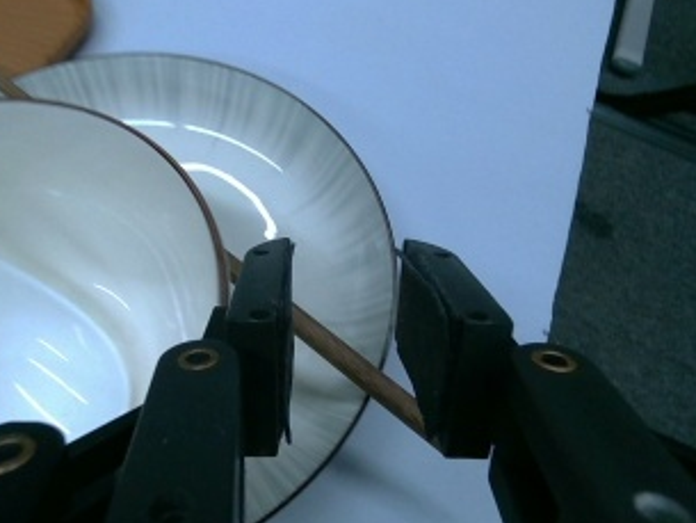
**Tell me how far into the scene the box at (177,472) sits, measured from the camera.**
not visible

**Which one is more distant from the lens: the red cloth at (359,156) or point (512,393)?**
no red cloth in view

